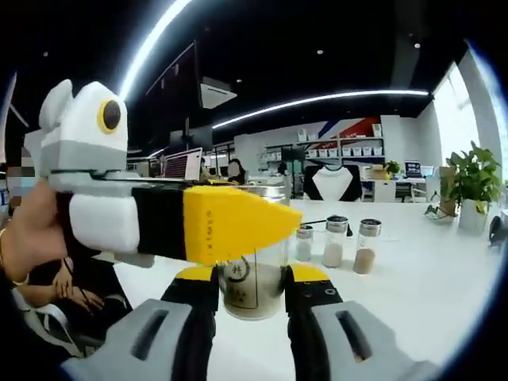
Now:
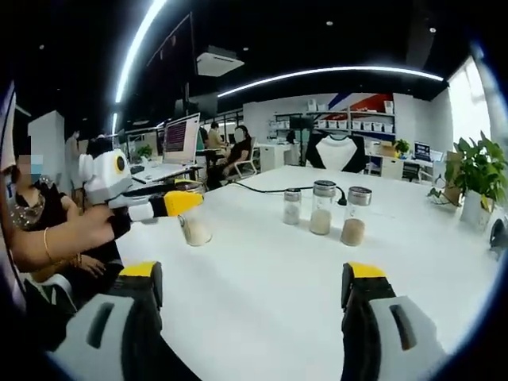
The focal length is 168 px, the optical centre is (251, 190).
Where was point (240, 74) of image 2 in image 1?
[233, 106]
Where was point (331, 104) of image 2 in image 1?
[321, 133]
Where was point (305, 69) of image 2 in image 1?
[297, 99]
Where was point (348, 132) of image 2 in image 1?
[338, 159]
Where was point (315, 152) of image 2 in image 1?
[312, 184]
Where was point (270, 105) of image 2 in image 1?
[260, 137]
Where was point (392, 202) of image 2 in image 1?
[393, 226]
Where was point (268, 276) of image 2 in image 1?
hidden
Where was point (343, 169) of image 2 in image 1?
[340, 198]
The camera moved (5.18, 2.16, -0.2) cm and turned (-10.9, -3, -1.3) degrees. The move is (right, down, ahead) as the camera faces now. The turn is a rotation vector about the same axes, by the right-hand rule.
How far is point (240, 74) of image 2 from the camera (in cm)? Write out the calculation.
Match in image 1: (233, 106)
Lens distortion: too large to triangulate
Depth by eye ~ 357.6 cm
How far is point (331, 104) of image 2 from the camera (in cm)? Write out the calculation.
Match in image 1: (321, 133)
Lens distortion: too large to triangulate
Depth by eye ~ 436.0 cm
